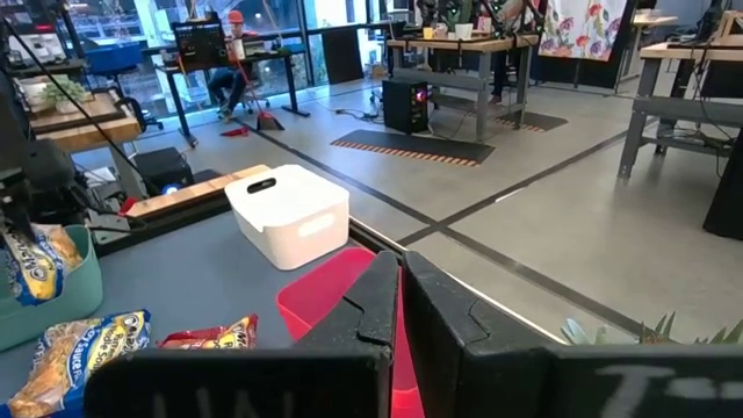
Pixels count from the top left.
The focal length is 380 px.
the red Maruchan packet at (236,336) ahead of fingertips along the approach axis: 0.23 meters
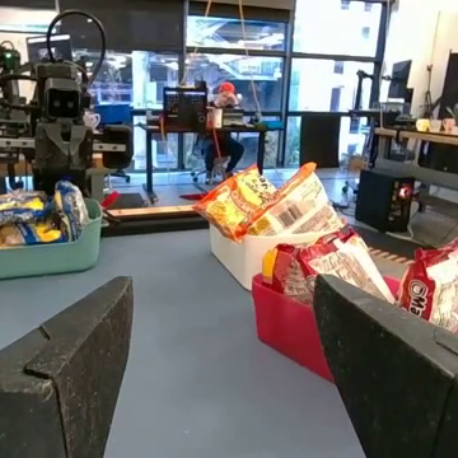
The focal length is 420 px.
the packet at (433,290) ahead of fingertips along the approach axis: 0.17 meters
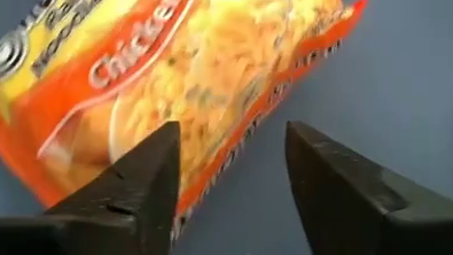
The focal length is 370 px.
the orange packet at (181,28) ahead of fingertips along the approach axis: 0.04 meters
